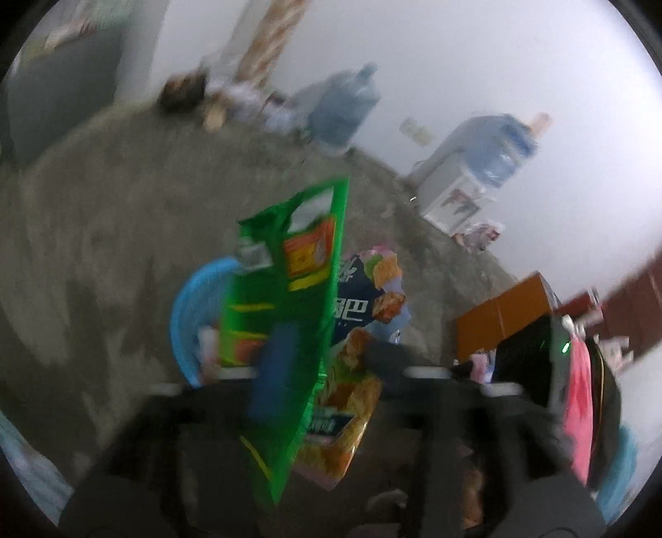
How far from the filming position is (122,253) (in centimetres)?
48.0

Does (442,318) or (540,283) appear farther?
(442,318)

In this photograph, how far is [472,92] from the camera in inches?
36.27

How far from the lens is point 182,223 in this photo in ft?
2.011

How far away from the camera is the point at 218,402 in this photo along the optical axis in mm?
71

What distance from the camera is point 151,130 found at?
70.1 cm

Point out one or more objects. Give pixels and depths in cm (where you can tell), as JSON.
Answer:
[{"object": "green chip bag", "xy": [286, 315]}, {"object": "orange box", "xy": [500, 318], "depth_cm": 79.4}, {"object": "dispenser", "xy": [468, 182], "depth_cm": 109.2}]

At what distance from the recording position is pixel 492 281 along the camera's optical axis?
142.9 centimetres

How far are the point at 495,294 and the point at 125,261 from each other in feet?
5.882

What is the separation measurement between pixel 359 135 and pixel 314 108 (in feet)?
0.973

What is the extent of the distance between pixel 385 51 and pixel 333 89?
345 millimetres

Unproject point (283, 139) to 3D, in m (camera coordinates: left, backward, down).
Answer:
(0.226, -1.052, -0.570)

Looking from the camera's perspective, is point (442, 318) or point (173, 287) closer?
point (173, 287)

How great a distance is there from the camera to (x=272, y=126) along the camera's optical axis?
1030 millimetres

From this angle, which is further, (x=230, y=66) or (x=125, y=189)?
(x=230, y=66)

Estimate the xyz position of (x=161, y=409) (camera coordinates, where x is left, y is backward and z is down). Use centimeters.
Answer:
(5.8, -6.1, 4.9)

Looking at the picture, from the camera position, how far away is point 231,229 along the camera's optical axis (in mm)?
686

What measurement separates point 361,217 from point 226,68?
1033 millimetres
